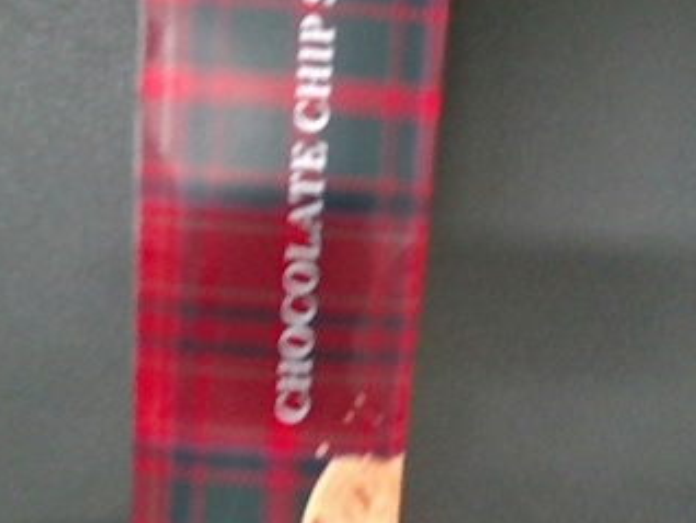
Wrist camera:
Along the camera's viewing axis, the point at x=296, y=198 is 11.3 cm out.
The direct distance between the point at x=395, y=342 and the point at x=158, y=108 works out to 4.4 cm.
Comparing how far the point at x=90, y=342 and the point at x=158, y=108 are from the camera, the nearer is the point at x=158, y=108.
